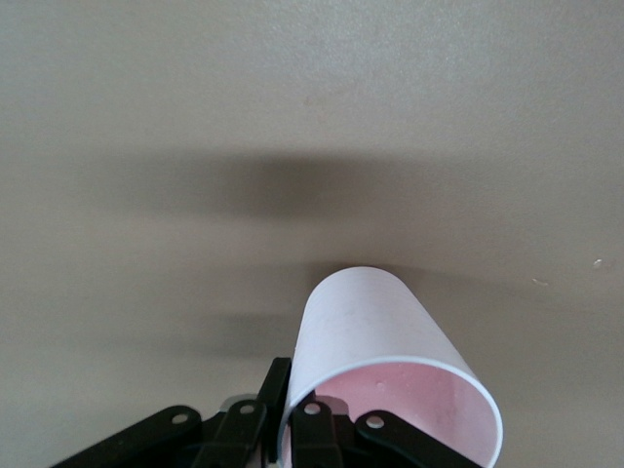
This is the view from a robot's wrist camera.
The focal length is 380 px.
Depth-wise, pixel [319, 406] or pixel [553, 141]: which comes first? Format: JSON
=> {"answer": "pixel [319, 406]"}
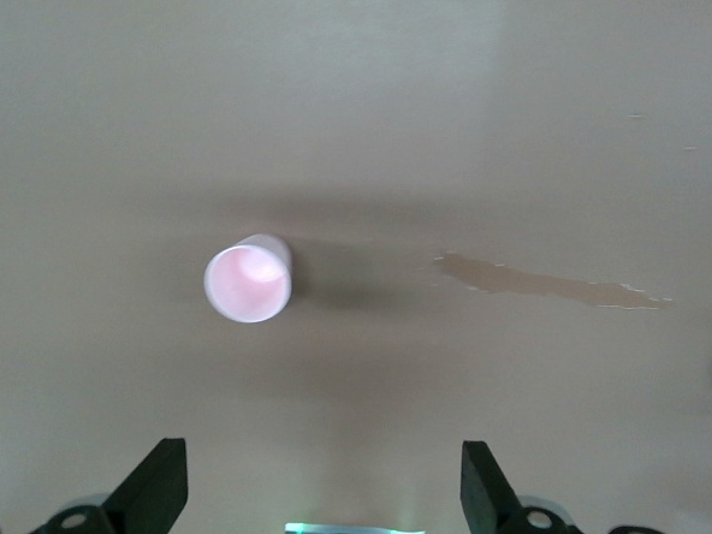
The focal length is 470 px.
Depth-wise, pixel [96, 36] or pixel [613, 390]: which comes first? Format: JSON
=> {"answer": "pixel [96, 36]"}
